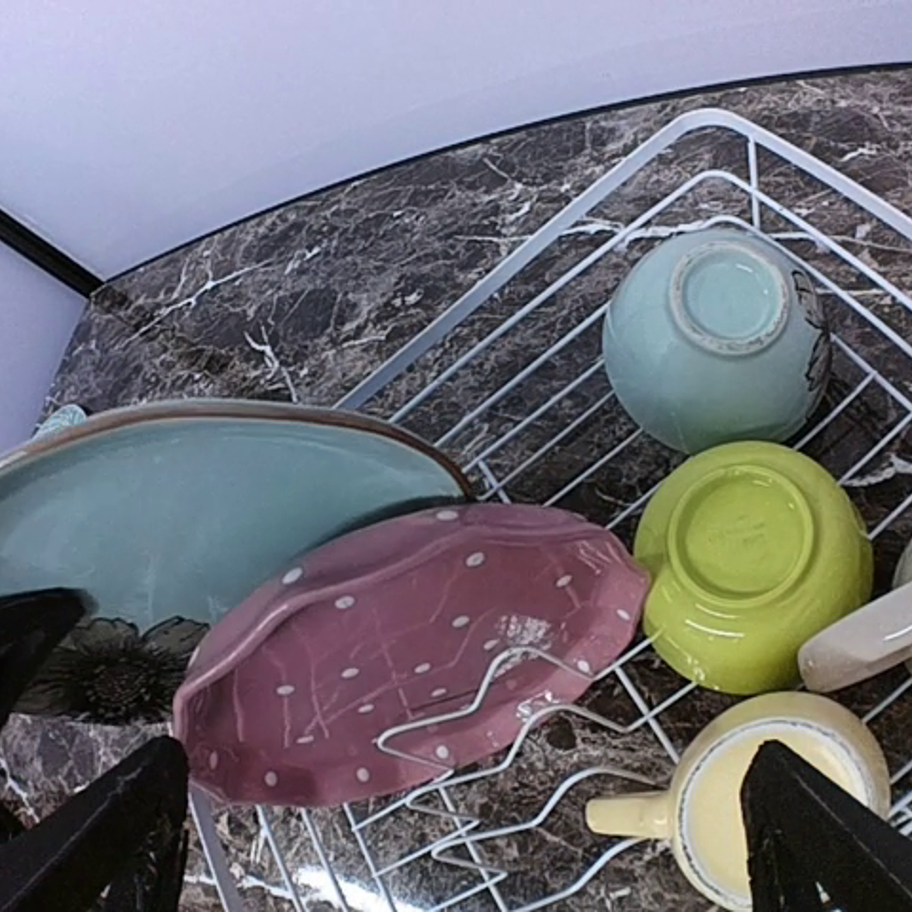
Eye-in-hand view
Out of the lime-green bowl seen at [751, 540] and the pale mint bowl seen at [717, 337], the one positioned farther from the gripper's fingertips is the pale mint bowl.
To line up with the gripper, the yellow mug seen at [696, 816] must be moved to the left in this image.
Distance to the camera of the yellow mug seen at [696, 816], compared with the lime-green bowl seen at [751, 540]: closer.
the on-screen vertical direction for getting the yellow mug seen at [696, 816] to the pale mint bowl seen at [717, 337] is up
